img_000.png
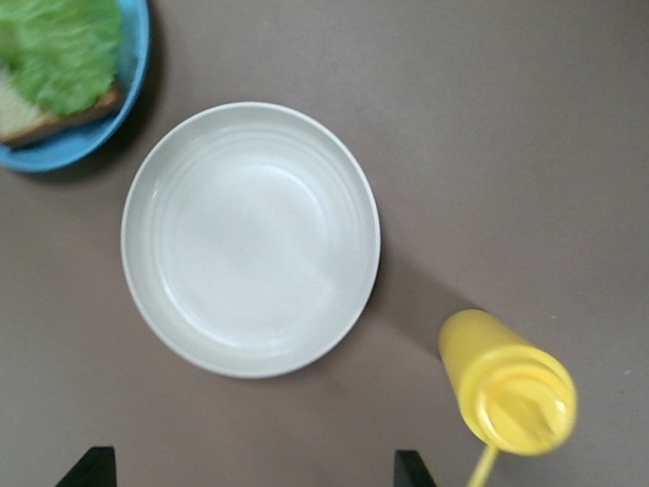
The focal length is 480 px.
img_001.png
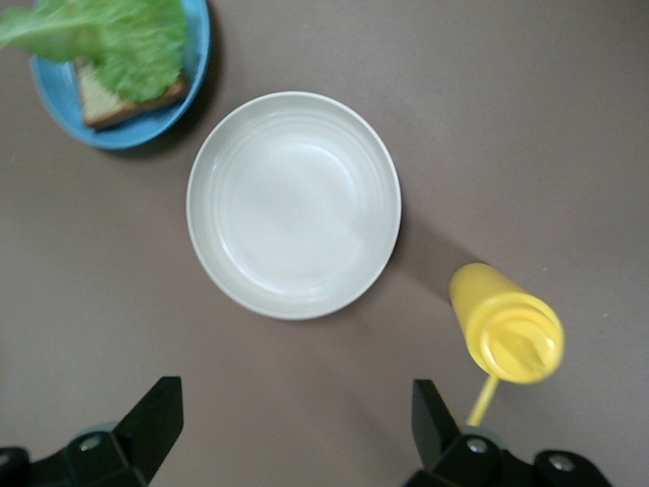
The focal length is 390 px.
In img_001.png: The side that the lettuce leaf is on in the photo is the left.
